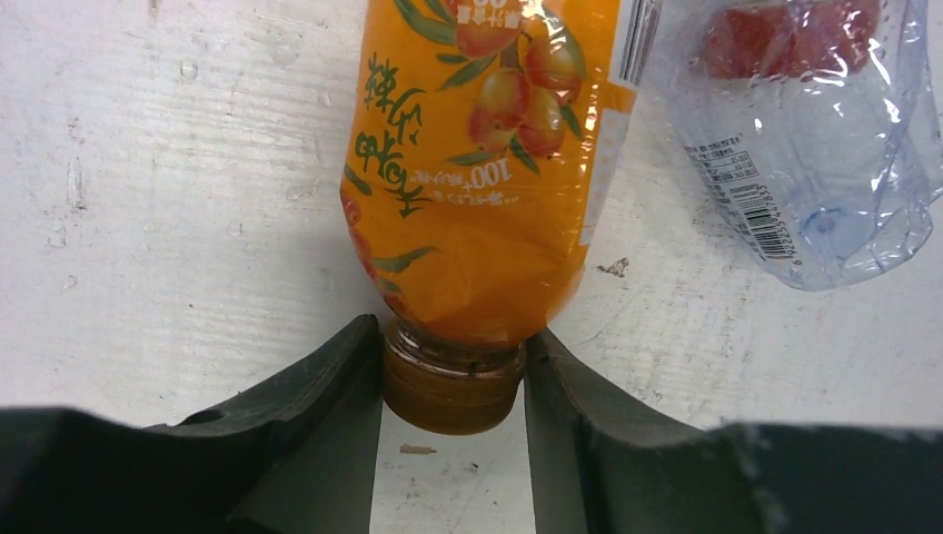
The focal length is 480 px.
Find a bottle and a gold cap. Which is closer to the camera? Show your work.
Bottle: pixel (496, 91), depth ≈ 8.5 cm
Gold cap: pixel (449, 384), depth ≈ 11.5 cm
Compare the depths: 8.5 < 11.5
Closer: bottle
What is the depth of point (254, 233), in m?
0.139
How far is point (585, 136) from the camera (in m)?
0.087
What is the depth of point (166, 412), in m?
0.146
